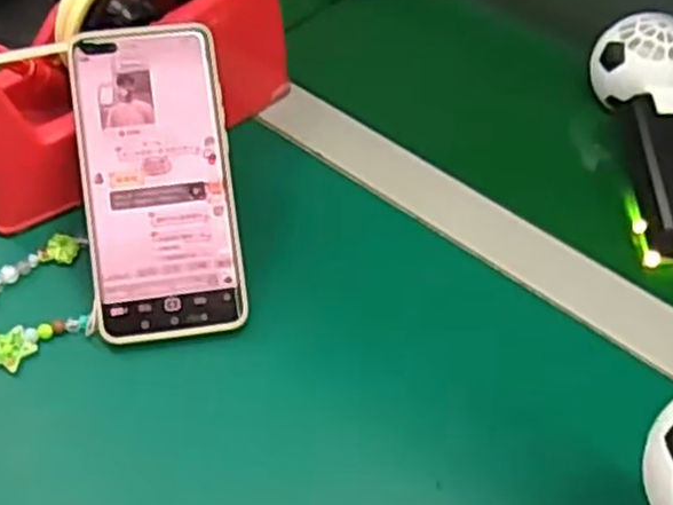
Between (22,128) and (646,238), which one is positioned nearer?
(22,128)

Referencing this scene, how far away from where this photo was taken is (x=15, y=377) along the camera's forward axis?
419 millimetres

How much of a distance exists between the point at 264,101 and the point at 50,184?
146 millimetres

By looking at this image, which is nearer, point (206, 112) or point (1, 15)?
point (206, 112)

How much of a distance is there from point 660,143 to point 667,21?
0.297ft

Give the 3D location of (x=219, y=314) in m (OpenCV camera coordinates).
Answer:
(-0.060, 0.031, 0.434)

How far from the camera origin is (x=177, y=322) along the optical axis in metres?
0.430

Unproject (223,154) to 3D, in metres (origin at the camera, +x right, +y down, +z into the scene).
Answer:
(-0.059, -0.051, 0.445)

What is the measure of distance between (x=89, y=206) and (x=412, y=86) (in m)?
0.380

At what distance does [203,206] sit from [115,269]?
0.055m

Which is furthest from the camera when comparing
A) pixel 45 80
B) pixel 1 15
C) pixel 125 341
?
pixel 1 15

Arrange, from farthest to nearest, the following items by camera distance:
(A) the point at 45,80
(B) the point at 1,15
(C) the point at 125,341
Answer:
(B) the point at 1,15 > (A) the point at 45,80 > (C) the point at 125,341

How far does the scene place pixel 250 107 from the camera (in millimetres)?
531

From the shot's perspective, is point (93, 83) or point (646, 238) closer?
point (93, 83)

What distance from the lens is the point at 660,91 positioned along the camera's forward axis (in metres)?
0.534

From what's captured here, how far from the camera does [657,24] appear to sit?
1.773 feet

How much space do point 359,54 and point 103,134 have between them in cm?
34.6

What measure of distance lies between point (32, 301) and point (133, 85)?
127 millimetres

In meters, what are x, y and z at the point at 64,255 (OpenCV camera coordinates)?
(-0.148, 0.002, 0.462)

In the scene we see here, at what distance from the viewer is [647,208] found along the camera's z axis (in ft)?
1.642

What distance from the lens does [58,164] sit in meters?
0.464

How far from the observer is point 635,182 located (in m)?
0.509

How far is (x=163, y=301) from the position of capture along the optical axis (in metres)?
0.429
